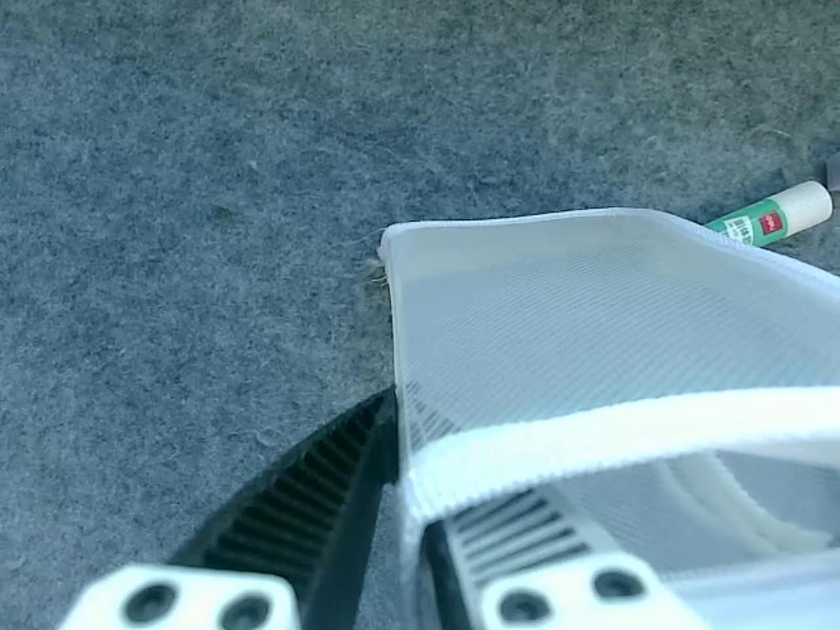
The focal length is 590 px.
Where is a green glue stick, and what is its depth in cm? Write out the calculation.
Position in the image: (801, 206)
Opposite edges: (763, 199), (779, 239)
Span in the image = sqrt((779 - 763)^2 + (239 - 199)^2) = 43 px
Physical span: about 1.9 cm
Distance = focal length * physical span / span in the image = 590 * 1.9 / 43 = 26.1 cm
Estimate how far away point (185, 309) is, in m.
0.288
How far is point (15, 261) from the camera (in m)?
0.294
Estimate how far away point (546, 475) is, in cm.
9.6
